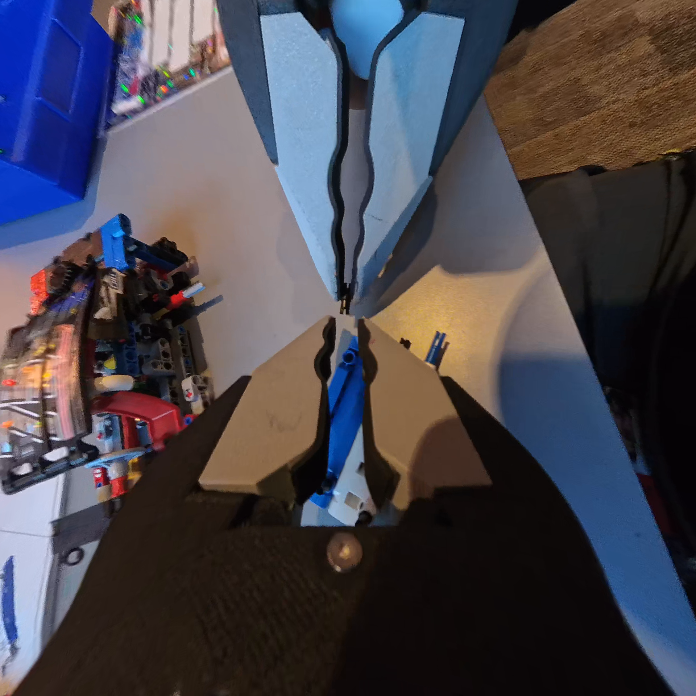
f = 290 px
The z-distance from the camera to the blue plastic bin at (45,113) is 239 mm.
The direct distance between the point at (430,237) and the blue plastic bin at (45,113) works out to 330 mm.
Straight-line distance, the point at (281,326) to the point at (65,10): 352 mm.
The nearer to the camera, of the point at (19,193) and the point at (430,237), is the point at (430,237).
